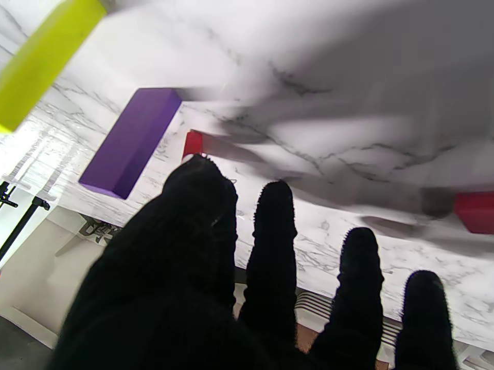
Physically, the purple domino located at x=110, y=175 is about 4.3 cm in length.
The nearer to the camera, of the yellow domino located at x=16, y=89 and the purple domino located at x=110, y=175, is the yellow domino.
